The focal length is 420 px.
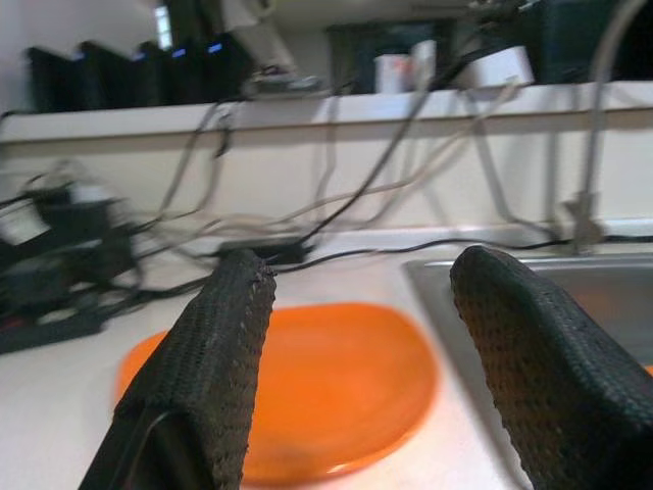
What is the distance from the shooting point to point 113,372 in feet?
1.132

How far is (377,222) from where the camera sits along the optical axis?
2.187ft

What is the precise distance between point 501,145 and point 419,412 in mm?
503

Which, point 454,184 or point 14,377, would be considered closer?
point 14,377

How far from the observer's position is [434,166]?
641 mm

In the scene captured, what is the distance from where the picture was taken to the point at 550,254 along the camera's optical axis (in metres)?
0.613

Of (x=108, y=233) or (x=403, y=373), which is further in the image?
(x=108, y=233)

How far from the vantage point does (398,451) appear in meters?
0.233

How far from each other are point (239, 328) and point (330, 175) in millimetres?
583

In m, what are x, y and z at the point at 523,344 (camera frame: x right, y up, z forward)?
(0.034, -0.017, 0.071)

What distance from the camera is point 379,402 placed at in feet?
0.874

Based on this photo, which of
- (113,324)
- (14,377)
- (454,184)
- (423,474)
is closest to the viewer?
(423,474)

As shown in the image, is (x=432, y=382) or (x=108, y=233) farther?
(x=108, y=233)

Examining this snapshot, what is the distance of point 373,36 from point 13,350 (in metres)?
0.628

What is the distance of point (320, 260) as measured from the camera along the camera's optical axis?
0.620 meters

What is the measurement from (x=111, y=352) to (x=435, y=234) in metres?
0.481

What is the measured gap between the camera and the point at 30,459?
252mm

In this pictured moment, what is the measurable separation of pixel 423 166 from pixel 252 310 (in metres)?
0.602

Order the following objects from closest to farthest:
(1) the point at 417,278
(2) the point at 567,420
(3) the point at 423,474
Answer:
(2) the point at 567,420 < (3) the point at 423,474 < (1) the point at 417,278

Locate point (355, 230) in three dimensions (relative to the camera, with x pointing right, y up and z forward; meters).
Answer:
(0.044, 0.028, 0.669)

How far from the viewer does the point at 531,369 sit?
68 mm

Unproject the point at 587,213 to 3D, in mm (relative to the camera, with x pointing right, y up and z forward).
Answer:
(355, 47, 555)

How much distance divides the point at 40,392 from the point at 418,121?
554 millimetres
